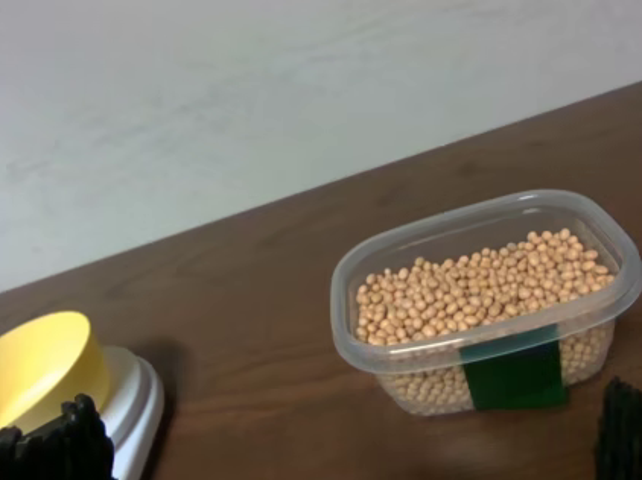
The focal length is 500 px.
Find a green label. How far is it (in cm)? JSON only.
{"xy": [514, 378], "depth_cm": 25.0}
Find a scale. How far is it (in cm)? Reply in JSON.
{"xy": [131, 410], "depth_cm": 33.3}
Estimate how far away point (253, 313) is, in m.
0.44
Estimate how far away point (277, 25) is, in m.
0.52
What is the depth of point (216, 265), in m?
0.54
